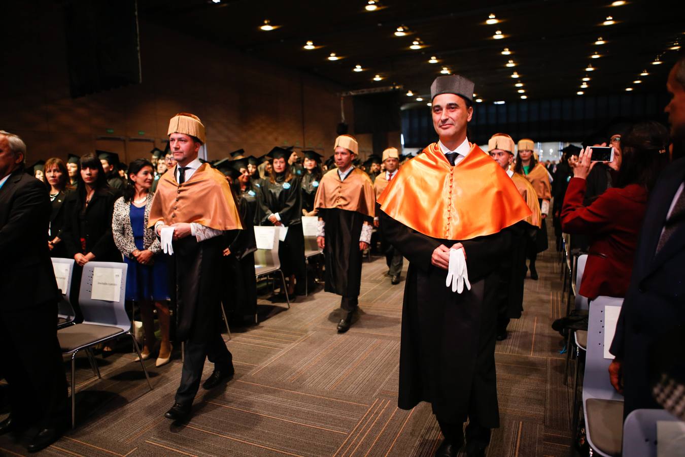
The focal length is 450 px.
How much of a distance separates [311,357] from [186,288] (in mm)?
1431

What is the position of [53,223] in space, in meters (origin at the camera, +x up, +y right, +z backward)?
(0.05, -2.89, -4.45)

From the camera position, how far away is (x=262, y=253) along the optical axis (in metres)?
5.44

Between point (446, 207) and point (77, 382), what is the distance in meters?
3.26

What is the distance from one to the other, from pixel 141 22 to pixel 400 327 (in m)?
8.69

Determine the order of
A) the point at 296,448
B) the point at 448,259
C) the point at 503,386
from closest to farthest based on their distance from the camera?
the point at 448,259, the point at 296,448, the point at 503,386

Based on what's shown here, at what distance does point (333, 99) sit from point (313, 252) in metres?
12.3

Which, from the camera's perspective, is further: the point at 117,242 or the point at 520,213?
the point at 117,242

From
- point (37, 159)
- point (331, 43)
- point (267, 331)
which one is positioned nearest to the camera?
point (267, 331)

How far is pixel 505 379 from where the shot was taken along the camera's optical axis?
341 cm

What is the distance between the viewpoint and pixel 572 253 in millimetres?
4902

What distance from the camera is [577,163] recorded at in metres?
2.54

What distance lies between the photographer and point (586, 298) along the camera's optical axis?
2.99 m

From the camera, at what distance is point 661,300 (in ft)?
4.15

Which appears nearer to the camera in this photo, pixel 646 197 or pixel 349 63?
pixel 646 197

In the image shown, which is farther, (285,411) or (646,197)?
(285,411)

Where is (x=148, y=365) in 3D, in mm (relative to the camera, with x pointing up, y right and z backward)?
(-1183, -1679, -3861)

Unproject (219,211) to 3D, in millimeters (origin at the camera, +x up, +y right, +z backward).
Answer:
(111, -824, -3002)

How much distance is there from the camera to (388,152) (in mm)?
7402

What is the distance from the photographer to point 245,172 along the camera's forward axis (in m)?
6.20

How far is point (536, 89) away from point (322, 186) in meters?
18.7

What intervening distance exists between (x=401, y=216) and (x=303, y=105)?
45.4 ft

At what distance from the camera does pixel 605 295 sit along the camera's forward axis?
2.60 m
